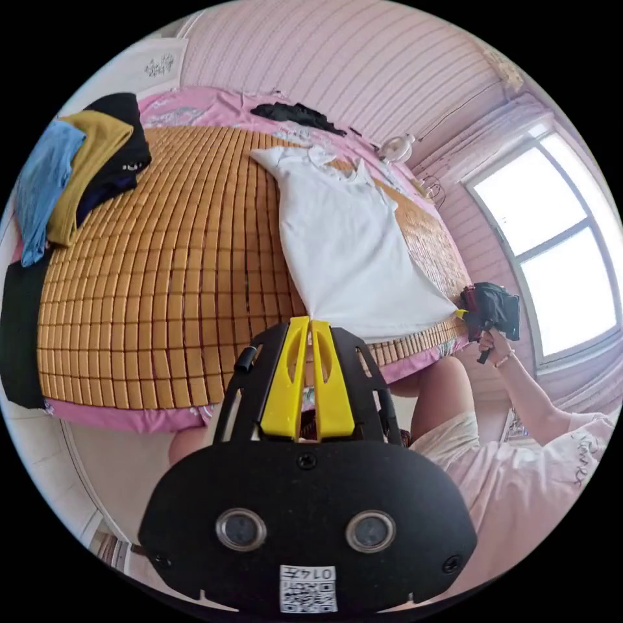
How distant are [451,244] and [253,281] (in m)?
1.736

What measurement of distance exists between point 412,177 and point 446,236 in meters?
0.889

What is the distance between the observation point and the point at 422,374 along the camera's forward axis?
0.674m

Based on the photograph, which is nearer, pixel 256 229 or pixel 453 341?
pixel 256 229

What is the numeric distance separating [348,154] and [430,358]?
1.255 m

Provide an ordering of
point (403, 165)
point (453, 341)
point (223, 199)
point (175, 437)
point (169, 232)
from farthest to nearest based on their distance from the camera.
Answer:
point (403, 165)
point (453, 341)
point (223, 199)
point (169, 232)
point (175, 437)

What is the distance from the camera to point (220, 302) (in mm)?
314

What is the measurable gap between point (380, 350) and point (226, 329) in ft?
1.228

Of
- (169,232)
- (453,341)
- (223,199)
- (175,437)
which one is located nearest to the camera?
(175,437)

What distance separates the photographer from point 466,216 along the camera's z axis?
66.07 inches

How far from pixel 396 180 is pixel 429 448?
5.540 ft

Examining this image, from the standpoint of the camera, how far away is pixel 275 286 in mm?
376

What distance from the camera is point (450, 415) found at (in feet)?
1.459

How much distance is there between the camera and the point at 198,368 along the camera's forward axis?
0.263 m

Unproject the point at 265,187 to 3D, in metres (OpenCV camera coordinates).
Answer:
(-0.147, -0.385, 0.453)

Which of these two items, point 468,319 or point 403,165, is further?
point 403,165

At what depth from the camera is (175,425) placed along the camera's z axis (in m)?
0.230

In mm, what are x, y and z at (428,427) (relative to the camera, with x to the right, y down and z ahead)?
(367, 354, 462)

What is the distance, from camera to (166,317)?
25.8cm

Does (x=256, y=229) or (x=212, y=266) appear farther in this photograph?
(x=256, y=229)

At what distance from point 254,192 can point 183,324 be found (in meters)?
0.401

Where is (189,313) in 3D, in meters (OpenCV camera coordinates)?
(-0.221, -0.008, 0.279)

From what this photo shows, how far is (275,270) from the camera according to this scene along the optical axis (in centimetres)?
38.4
